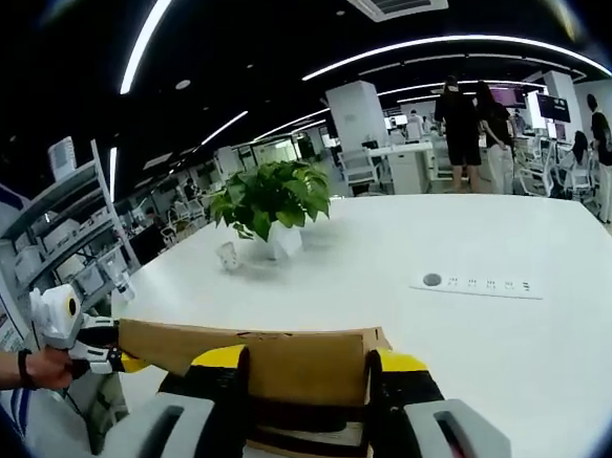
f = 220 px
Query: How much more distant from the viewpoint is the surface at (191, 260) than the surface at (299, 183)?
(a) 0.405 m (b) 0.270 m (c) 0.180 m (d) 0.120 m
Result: (a)
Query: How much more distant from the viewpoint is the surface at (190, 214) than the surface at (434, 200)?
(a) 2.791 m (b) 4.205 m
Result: (b)
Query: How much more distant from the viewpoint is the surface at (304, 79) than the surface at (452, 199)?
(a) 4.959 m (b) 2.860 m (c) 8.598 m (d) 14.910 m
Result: (b)
